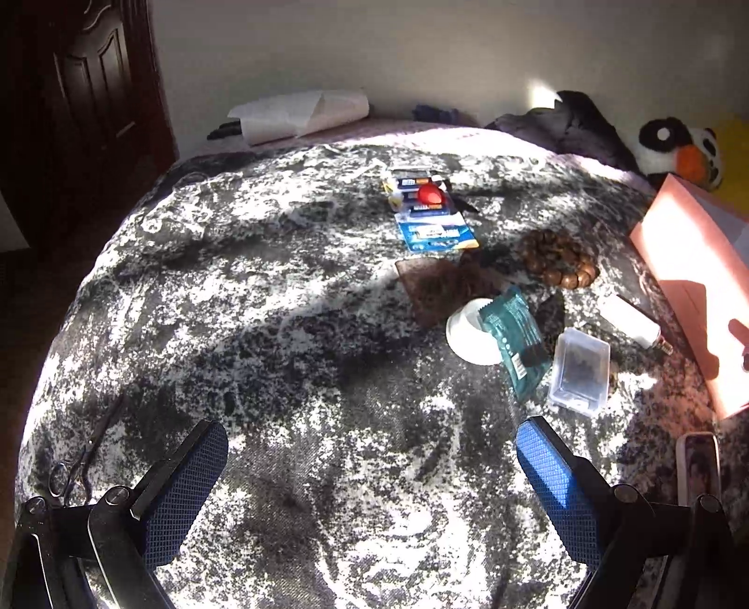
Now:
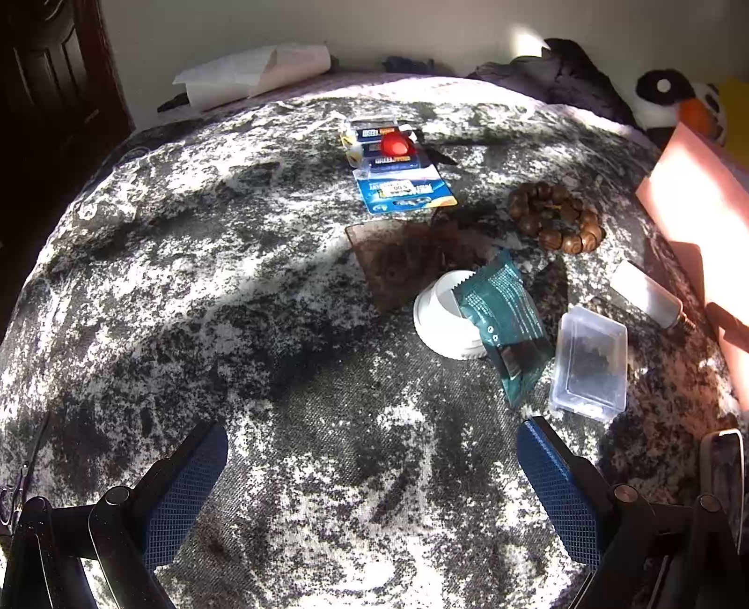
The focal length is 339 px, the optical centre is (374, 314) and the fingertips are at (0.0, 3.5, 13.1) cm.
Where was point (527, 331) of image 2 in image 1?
[531, 344]
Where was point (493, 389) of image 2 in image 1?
[505, 387]
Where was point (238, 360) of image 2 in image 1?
[311, 358]
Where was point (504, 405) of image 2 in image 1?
[513, 399]
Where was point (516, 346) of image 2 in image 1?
[523, 355]
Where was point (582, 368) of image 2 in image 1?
[573, 375]
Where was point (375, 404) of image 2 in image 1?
[418, 394]
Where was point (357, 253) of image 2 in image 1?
[403, 282]
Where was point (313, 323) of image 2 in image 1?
[370, 333]
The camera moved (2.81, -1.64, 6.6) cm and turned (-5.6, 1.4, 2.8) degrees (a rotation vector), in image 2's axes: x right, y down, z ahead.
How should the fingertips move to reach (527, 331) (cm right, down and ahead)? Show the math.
In image 1: (531, 344)
Lens distortion: small
With the camera's turn undone = (531, 344) rotated by (5.6, -1.4, -2.8) degrees = (521, 303)
Disparity in y = 303 - 331 = -28 px
Pixels from centre = 303 - 314 = -11 px
Depth = (focal length * move down - pixels from centre * move ahead) / disparity = (339 * (-1.64) - (-11) * 6.6) / (-28) = (-555.96 - (-72.6)) / (-28) = -483.36 / (-28) = 17.3 cm
Right of the camera: about 8.4 cm
Down from the camera: about 1.0 cm
From the fingertips = (right, down, depth) - fingertips = (8.4, 1.0, 17.3) - (0.0, 3.5, 13.1) = (8.4, -2.5, 4.2) cm
Between the fingers? no
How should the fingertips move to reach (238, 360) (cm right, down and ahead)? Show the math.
In image 1: (311, 358)
Lens distortion: too large to triangulate
Estimated depth: about 18.8 cm
Right of the camera: about -8.0 cm
Down from the camera: about 2.7 cm
From the fingertips = (right, down, depth) - fingertips = (-8.0, 2.7, 18.8) - (0.0, 3.5, 13.1) = (-8.0, -0.8, 5.7) cm
Between the fingers? no
